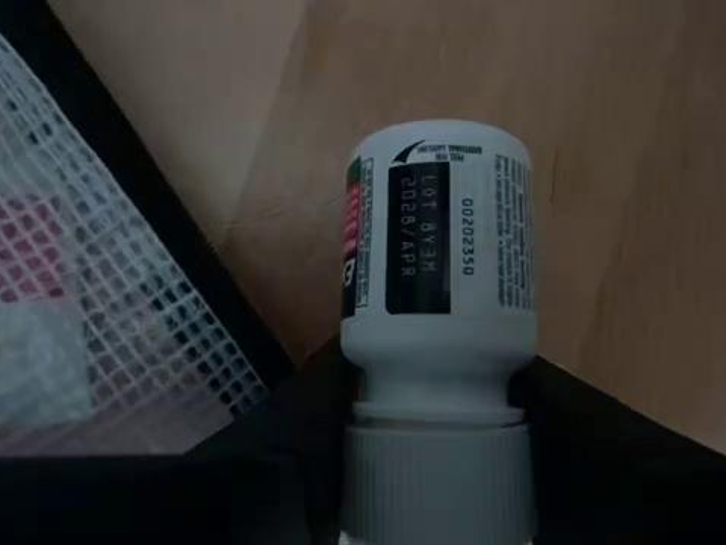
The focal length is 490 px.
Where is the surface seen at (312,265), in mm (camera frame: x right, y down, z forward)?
(-11, -2, 112)

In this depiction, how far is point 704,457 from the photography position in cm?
5.6

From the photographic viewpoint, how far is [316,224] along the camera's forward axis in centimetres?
11.2

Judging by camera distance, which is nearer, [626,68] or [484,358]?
[484,358]

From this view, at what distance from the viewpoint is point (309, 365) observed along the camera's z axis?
88mm

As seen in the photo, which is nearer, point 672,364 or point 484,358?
point 484,358

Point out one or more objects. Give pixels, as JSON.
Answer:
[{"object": "bag", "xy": [29, 259]}]

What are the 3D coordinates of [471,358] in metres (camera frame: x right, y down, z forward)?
(0.017, 0.014, 0.078)

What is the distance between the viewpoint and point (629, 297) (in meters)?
0.119

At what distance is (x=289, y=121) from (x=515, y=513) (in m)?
0.090

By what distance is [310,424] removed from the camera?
0.067 m

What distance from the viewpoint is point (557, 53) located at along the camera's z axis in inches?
4.57

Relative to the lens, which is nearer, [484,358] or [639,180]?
[484,358]

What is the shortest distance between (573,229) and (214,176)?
8.5cm

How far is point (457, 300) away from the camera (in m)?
0.079

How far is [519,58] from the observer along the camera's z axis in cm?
11.5
